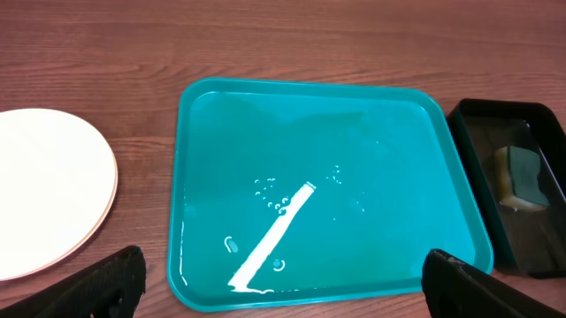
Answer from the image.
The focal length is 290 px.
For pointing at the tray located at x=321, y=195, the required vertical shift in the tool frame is down.
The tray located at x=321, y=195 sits 29.3 cm from the gripper's fingertips.
